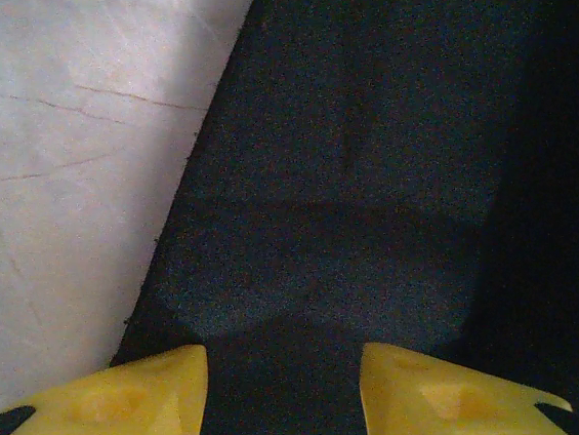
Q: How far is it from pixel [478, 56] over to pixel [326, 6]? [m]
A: ~0.036 m
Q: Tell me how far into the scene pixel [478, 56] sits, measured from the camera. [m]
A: Somewhere near 0.082 m.
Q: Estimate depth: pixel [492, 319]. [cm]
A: I'd estimate 11.1 cm.
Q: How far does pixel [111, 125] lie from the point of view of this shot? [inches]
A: Roughly 2.4 in.
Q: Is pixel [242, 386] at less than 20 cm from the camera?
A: Yes
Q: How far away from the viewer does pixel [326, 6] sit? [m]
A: About 0.068 m from the camera.
